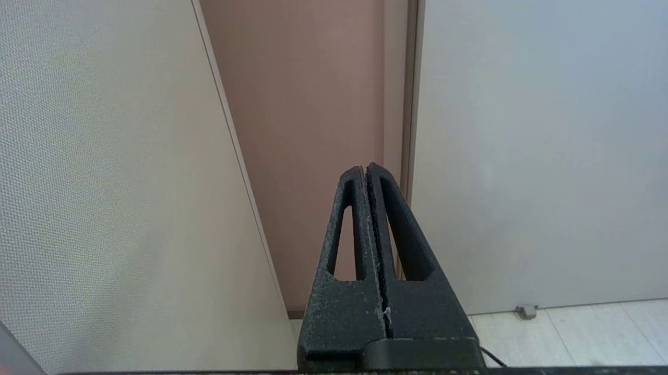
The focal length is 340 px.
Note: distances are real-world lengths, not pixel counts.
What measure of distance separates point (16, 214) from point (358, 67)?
474 mm

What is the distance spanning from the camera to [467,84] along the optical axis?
514mm

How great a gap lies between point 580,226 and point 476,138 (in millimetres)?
326

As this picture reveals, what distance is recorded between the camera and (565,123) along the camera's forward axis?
1.795 feet

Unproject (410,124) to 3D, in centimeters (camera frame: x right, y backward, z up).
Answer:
(12.8, -56.4, 11.4)

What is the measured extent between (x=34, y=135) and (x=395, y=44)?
17.74 inches

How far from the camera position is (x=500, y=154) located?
0.584m

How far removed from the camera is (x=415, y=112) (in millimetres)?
545

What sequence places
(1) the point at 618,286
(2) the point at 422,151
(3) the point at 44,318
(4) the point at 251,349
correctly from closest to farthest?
1. (3) the point at 44,318
2. (4) the point at 251,349
3. (2) the point at 422,151
4. (1) the point at 618,286

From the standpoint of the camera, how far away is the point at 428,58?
49.3cm

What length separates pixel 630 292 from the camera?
31.86 inches

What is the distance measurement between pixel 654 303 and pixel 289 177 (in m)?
0.943

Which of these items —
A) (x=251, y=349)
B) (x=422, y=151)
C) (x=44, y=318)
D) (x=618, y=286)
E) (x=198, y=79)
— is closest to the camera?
(x=44, y=318)

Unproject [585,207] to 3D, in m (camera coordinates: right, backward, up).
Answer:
(0.490, -0.650, -0.029)

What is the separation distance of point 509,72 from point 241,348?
554mm

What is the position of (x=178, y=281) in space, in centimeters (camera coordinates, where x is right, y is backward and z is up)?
(-14.3, -31.0, -8.2)

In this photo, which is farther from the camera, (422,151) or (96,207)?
(422,151)

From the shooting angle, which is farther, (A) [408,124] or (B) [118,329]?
(A) [408,124]

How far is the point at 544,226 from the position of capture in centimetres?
68.0

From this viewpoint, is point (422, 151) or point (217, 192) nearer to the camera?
point (217, 192)

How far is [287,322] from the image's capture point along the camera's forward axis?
2.425 ft

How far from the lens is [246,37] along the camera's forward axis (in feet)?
1.712

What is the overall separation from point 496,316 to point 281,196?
0.625 metres
